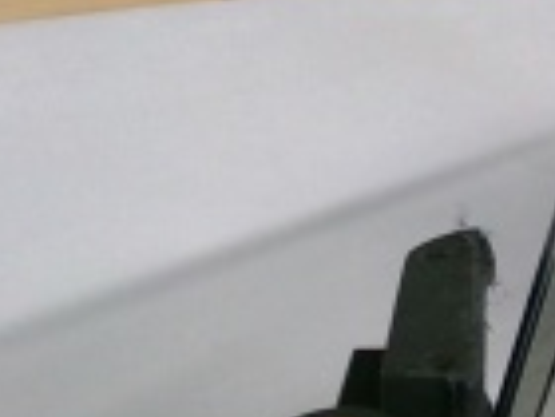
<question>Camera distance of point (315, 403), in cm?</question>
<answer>21.6 centimeters</answer>
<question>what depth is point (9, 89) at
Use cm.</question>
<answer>27.0 centimeters</answer>
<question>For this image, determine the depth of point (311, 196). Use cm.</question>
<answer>27.3 centimeters</answer>
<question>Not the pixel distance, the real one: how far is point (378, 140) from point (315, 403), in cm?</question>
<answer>11.8 centimeters</answer>
